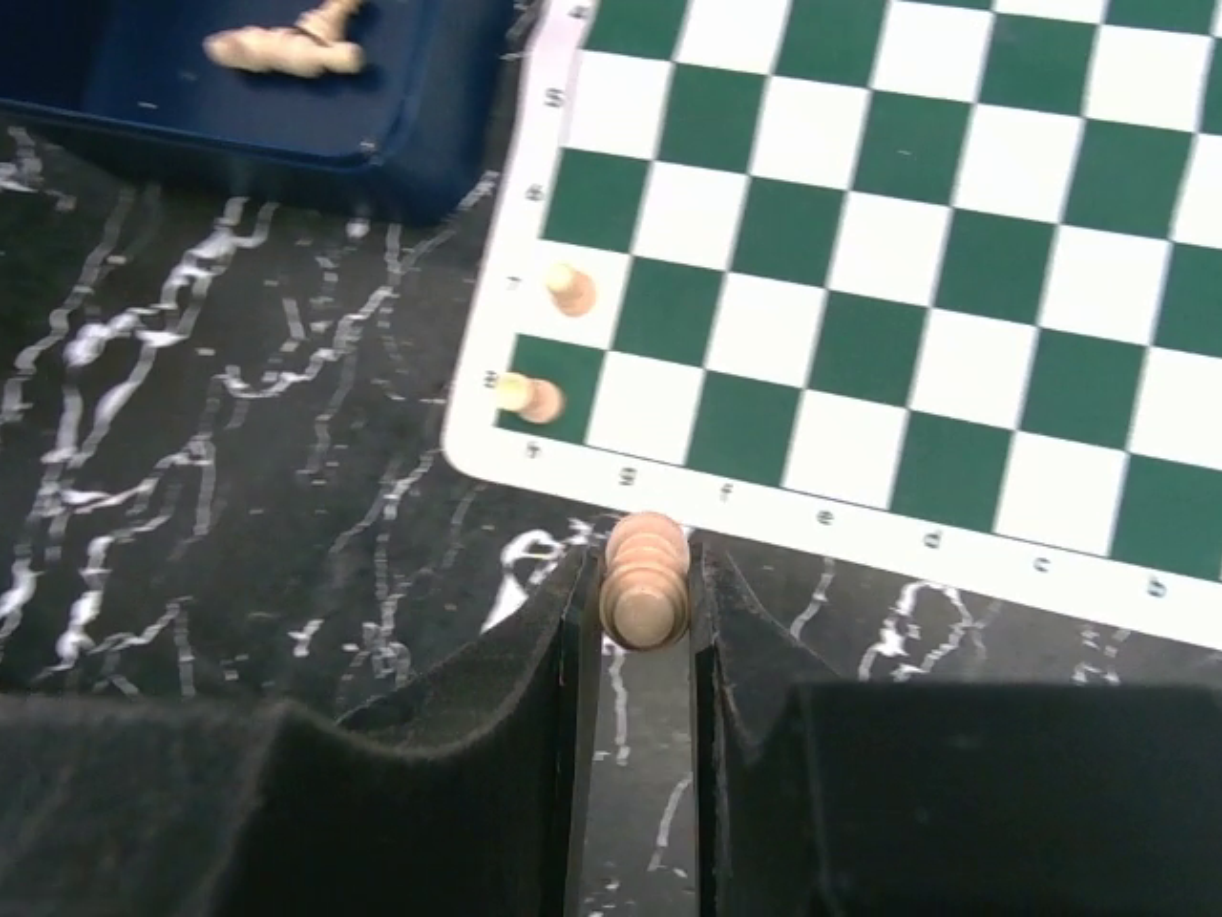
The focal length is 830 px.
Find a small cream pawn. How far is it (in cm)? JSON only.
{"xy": [527, 396], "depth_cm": 28.3}
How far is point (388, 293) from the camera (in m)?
0.327
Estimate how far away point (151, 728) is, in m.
0.032
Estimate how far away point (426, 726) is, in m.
0.069
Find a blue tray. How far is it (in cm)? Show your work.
Pixel: (375, 161)
Endpoints: (4, 111), (489, 111)
Apparent size = 489 - 4 = 485 px
True size ≈ 17.2 cm
Depth = focal length × true size / apparent size = 830 × 17.2 / 485 = 29.4 cm
